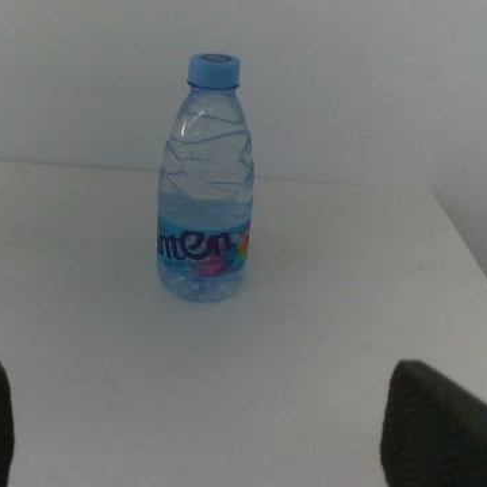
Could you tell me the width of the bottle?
2.4 inches.
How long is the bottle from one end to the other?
6.6 inches.
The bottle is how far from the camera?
15.4 inches.
